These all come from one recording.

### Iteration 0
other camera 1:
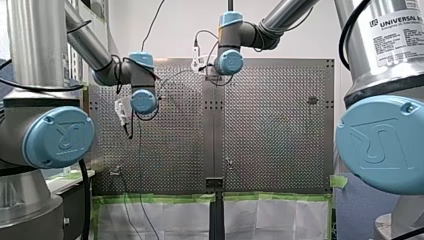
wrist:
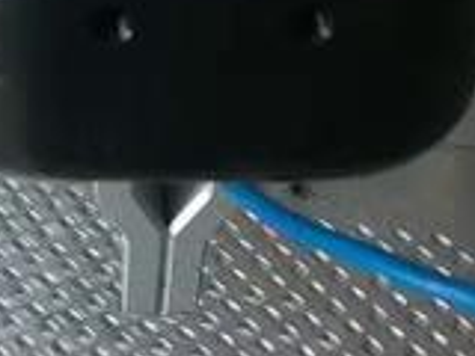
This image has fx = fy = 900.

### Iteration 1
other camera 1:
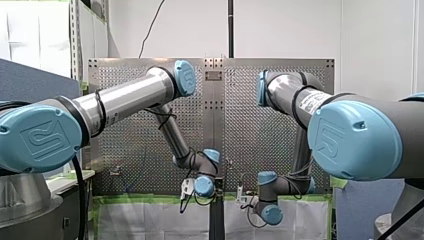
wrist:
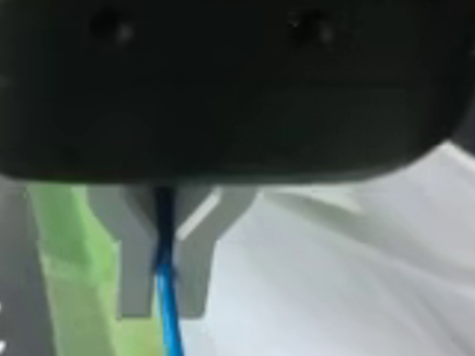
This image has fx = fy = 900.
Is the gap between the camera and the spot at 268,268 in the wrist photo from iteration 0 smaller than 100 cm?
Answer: yes
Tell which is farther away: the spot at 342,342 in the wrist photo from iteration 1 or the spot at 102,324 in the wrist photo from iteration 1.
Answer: spot at 342,342 in the wrist photo from iteration 1
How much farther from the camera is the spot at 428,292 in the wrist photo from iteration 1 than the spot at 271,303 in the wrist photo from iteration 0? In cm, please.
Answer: 7.8
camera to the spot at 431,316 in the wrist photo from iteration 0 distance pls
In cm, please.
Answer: 46.5
